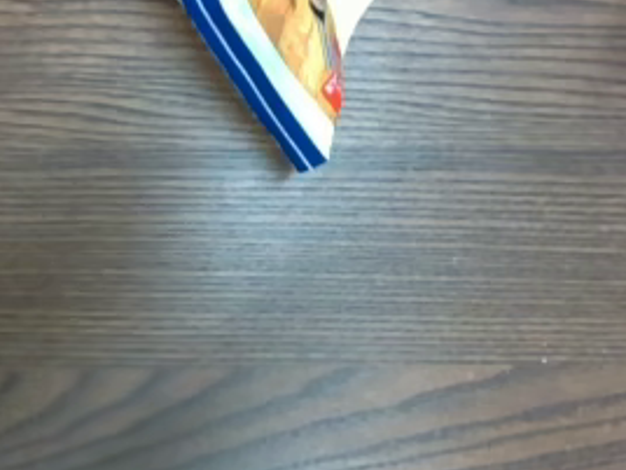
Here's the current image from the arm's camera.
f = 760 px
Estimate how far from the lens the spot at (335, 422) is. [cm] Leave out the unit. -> 32.4
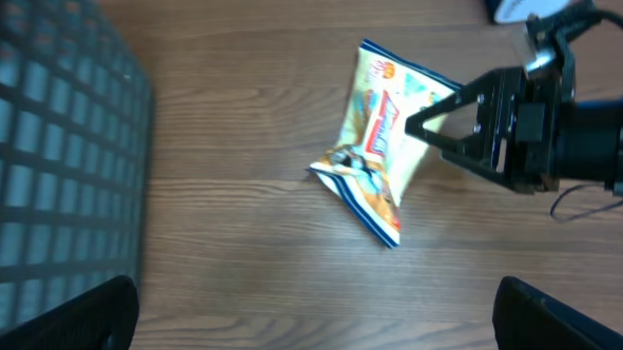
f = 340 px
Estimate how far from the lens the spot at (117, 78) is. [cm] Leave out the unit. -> 34.0
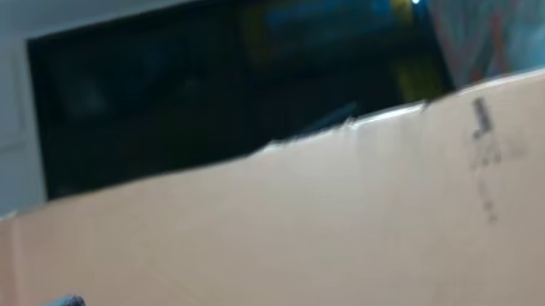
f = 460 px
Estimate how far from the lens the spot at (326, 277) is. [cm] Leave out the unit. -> 78.7
